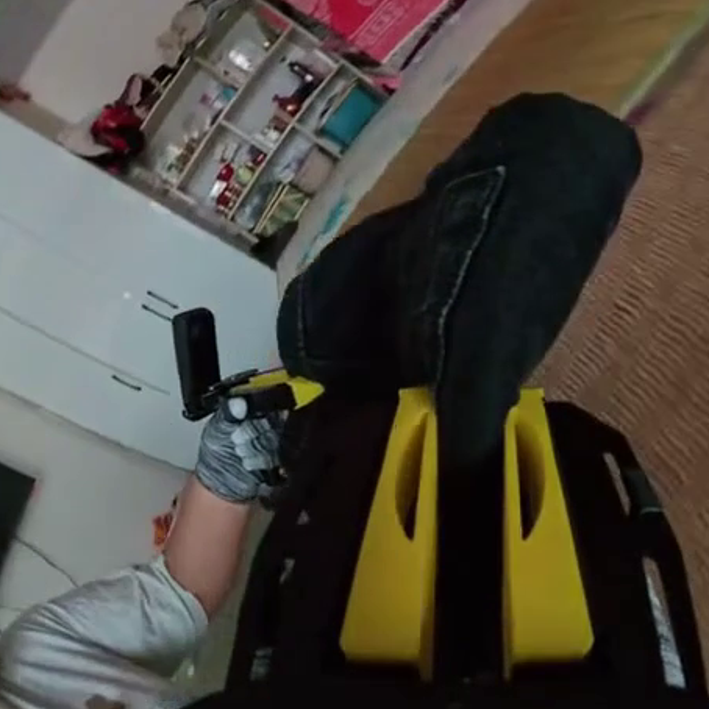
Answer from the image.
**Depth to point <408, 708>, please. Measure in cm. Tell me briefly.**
The z-distance from the camera to point <408, 708> is 4.4 cm.

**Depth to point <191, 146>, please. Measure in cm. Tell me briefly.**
The z-distance from the camera to point <191, 146> is 272.4 cm.

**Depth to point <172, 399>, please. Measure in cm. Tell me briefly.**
The z-distance from the camera to point <172, 399> is 281.0 cm.

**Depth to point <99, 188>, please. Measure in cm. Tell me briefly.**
The z-distance from the camera to point <99, 188> is 222.3 cm.

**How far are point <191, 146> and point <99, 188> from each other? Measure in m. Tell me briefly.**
Point <99, 188> lies at a distance from point <191, 146> of about 0.742 m.

